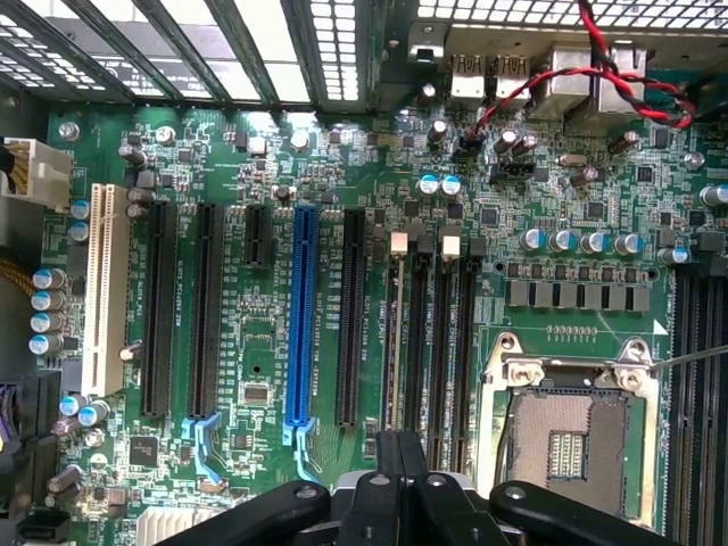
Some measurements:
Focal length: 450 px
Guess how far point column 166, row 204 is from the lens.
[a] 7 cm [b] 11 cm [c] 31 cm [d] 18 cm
d
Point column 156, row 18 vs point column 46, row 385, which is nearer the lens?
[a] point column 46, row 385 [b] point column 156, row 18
b
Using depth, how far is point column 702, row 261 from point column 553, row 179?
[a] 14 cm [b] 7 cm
b
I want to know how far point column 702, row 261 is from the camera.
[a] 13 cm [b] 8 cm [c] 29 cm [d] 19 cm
d
